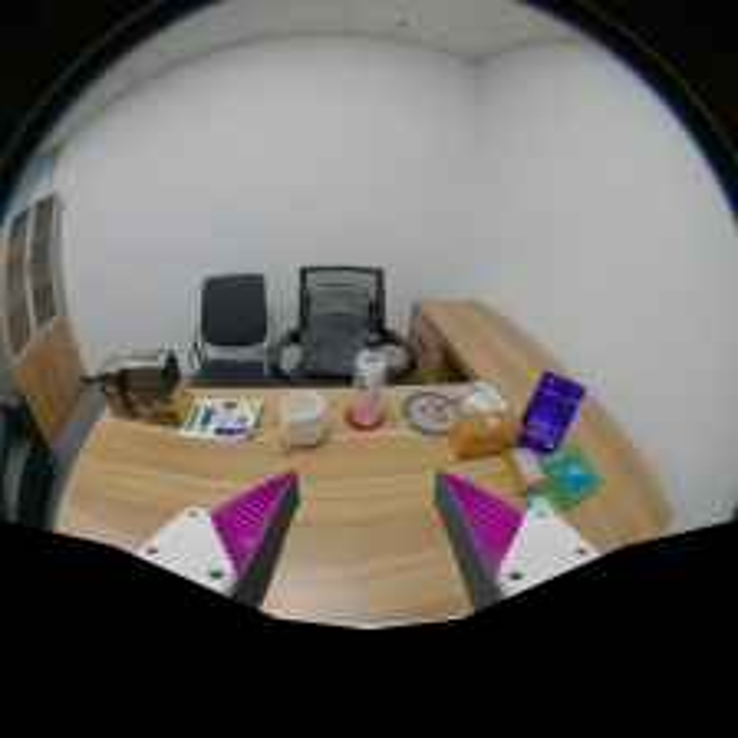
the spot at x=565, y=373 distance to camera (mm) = 938
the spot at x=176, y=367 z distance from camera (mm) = 547
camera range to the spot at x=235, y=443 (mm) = 563
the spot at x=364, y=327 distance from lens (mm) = 1297
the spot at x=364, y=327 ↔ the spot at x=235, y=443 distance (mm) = 854
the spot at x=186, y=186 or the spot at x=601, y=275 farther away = spot at x=186, y=186
